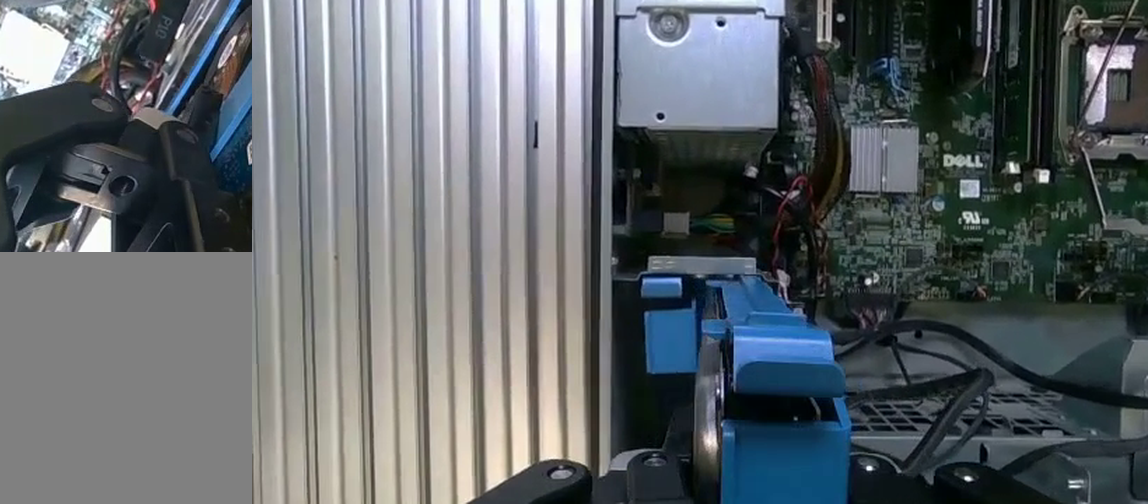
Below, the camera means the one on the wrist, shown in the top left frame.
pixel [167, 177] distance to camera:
10.2cm
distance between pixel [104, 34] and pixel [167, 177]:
26.9cm
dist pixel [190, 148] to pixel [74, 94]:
2.9cm
